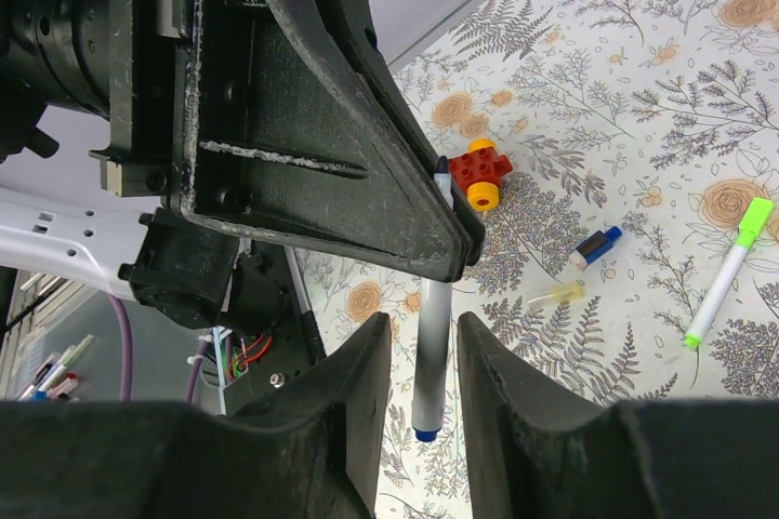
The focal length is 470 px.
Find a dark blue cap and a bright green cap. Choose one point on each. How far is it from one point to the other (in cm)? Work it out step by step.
Dark blue cap: at (595, 247), depth ~ 33.8 cm
Bright green cap: at (756, 217), depth ~ 29.4 cm
Offset in the image plane ~ 8.9 cm
Depth offset = 33.8 - 29.4 = 4.4 cm
Distance = sqrt(offset in the image plane**2 + depth offset**2) = sqrt(8.9**2 + 4.4**2) = 9.9 cm
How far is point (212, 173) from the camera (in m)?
0.14
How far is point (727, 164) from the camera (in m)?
0.33
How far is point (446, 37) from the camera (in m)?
0.55
